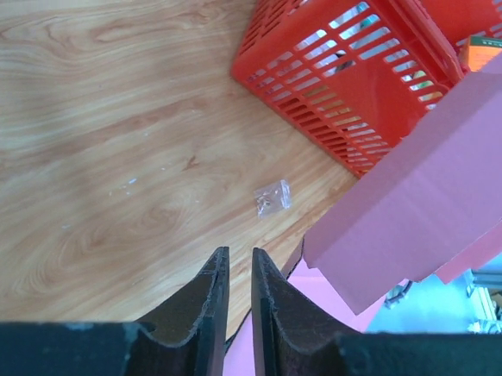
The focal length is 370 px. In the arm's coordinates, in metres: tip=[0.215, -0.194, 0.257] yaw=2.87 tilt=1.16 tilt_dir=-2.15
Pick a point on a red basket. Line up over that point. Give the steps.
Red basket: at (347, 62)
Going straight down, the gripper lands at: (86, 263)
Error right in the picture ≈ 0.200 m
Error up in the picture ≈ 0.207 m
Picture right, in the arm's axes = (cos(yaw), sin(yaw)) = (cos(2.87), sin(2.87)) = (-0.963, 0.268)
Picture up, in the arm's axes = (-sin(yaw), cos(yaw)) = (-0.268, -0.963)
Move = error right · picture right + error up · picture up = 0.200 · (-0.963, 0.268) + 0.207 · (-0.268, -0.963) = (-0.248, -0.146) m
Target = tip + move = (0.215, -0.194) + (-0.248, -0.146) = (-0.033, -0.340) m
Length of the move = √((-0.248)² + (-0.146)²) = 0.288 m
Lined up already (within 0.02 m)? 0.288 ≥ 0.02, so no
